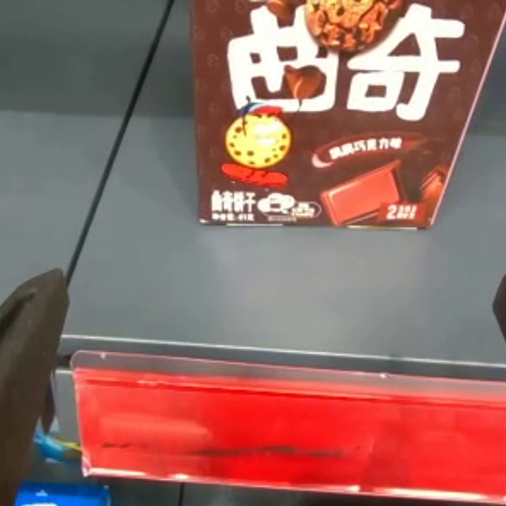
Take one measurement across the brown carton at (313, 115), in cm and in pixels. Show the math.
Actual span ≈ 9.1 cm
Endpoints: (195, 115), (470, 115)
Span in the image = 470 − 195 = 275 px
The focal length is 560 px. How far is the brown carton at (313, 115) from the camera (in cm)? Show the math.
Depth = focal length × actual span / span in the image = 560 × 9.1 / 275 = 18.5 cm
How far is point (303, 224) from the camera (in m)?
0.22
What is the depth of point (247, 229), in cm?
22.2
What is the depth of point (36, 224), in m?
0.22
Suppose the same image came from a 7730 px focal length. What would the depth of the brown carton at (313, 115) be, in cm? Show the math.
Depth = focal length × actual span / span in the image = 7730 × 9.1 / 275 = 255.8 cm
